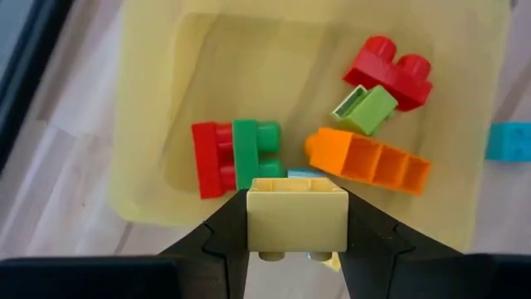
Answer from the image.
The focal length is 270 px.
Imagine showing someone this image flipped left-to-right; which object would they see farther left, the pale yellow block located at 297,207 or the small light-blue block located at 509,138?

the small light-blue block

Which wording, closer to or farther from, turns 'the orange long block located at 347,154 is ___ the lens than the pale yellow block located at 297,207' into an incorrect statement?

closer to

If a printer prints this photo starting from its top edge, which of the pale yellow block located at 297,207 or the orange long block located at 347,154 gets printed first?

the orange long block

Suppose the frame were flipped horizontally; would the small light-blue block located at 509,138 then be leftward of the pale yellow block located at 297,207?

yes

